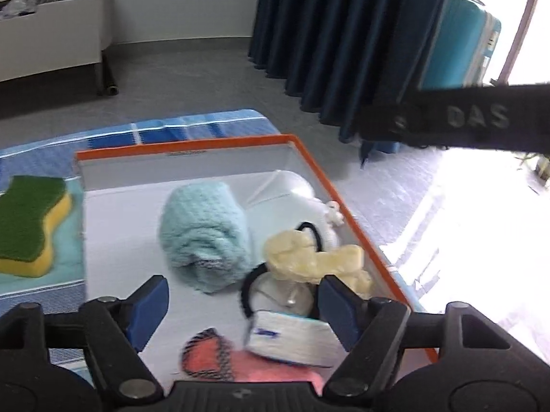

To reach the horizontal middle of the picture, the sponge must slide right.
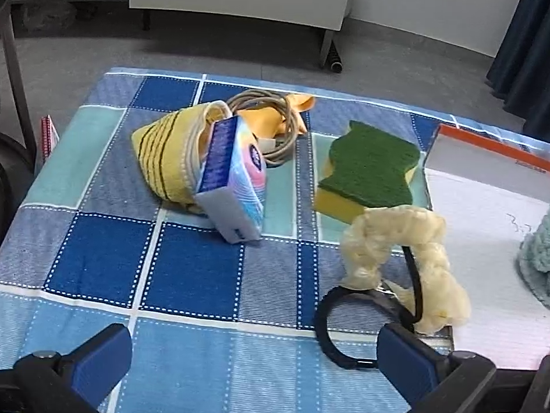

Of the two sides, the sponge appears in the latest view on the right.
